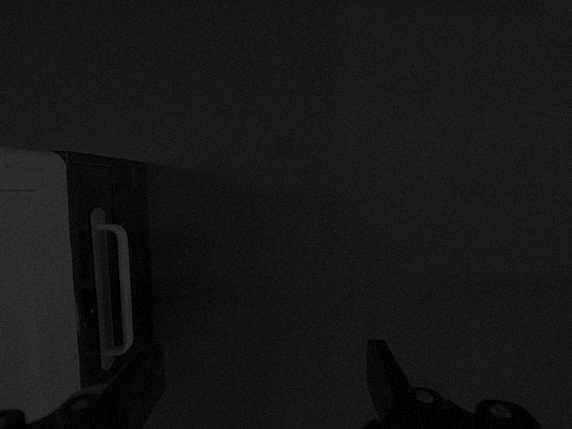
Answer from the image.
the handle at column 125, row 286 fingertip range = 13.1 inches
